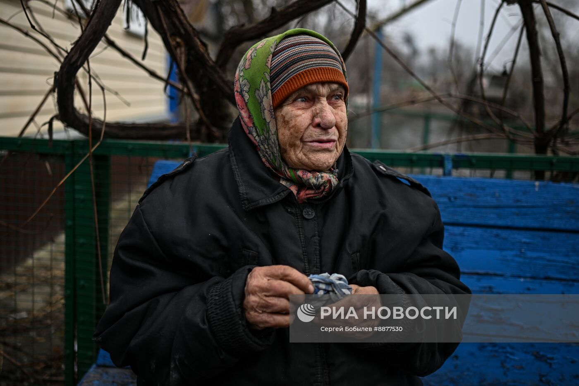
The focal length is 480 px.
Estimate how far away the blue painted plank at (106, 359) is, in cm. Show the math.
Edges: (95, 364), (113, 364)
Real size ≈ 9.5 cm
Size in the image = 113 - 95 = 18 px
Depth = focal length · real size / size in the image = 480 · 9.5 / 18 = 253.3 cm
